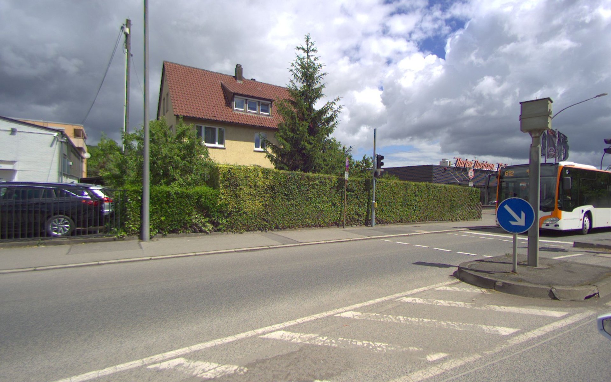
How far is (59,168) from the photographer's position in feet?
79.5

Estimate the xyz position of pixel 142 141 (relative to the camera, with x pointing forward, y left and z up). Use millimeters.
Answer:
(8806, 4650, 1388)

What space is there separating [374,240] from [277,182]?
392 centimetres

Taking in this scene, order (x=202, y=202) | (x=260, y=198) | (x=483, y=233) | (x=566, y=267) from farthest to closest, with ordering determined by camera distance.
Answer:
(x=483, y=233) > (x=260, y=198) > (x=202, y=202) > (x=566, y=267)

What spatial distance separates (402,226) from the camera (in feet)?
44.5

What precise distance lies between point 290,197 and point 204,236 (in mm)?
3482

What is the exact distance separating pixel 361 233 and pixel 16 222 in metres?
9.77

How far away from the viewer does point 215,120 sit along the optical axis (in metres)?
22.8

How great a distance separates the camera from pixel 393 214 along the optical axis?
1523 centimetres

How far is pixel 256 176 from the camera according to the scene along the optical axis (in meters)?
10.9

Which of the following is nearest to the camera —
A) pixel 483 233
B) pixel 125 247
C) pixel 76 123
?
pixel 125 247

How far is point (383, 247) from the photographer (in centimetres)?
877

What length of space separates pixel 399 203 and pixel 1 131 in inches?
1094

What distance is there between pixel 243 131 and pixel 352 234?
1599 cm

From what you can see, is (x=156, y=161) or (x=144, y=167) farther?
(x=144, y=167)

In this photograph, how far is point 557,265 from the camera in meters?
5.98

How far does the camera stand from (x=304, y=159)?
16.0 meters

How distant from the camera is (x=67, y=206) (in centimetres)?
837

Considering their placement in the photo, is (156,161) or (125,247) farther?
(156,161)

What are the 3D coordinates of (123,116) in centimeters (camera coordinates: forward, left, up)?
(995, 584, 233)

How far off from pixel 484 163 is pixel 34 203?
38.3m

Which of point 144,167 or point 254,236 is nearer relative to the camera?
point 254,236

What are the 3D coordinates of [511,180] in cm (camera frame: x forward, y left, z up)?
(1531, -996, 61)
